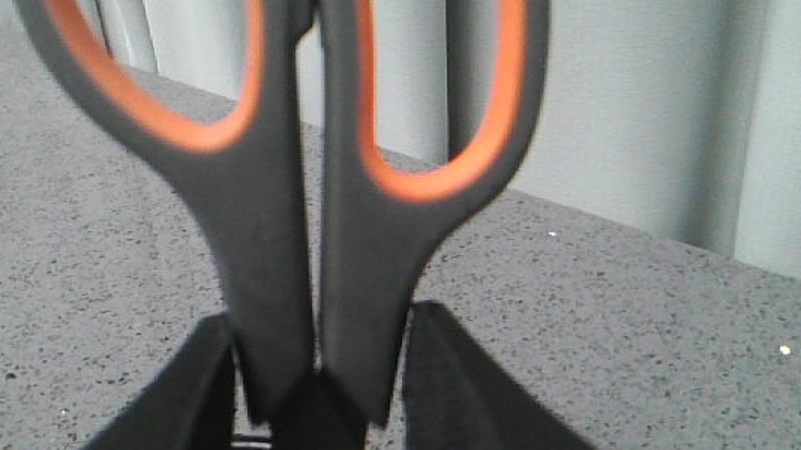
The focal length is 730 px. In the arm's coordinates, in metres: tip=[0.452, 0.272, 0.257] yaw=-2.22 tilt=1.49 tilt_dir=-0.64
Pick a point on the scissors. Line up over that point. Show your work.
Scissors: pixel (293, 164)
Where the gripper would land: (331, 363)
Gap right in the picture ≈ -0.001 m
Gap up in the picture ≈ -0.007 m (measured parallel to the ground, though from here the point appears above the landing spot)
Picture right, in the arm's axes = (cos(yaw), sin(yaw)) = (cos(-2.22), sin(-2.22)) = (-0.605, -0.797)
Picture up, in the arm's axes = (-sin(yaw), cos(yaw)) = (0.797, -0.605)
Move = gap right * picture right + gap up * picture up = -0.001 * (-0.605, -0.797) + (-0.007) * (0.797, -0.605) = (-0.005, 0.005) m
New position = tip + move = (0.452, 0.272) + (-0.005, 0.005) = (0.447, 0.277) m
Distance to move = sqrt((-0.005)^2 + 0.005^2) = 0.007 m
Lined up before the move (within 0.02 m)? 0.007 < 0.02, so yes
